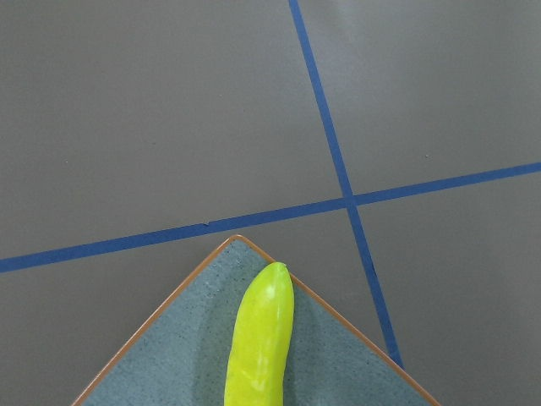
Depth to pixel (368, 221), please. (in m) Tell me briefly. Estimated at 0.369 metres.
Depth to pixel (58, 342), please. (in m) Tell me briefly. Estimated at 0.290 metres.
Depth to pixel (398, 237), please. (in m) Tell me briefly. Estimated at 0.371 metres.
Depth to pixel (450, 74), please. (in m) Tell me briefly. Estimated at 0.436 metres.
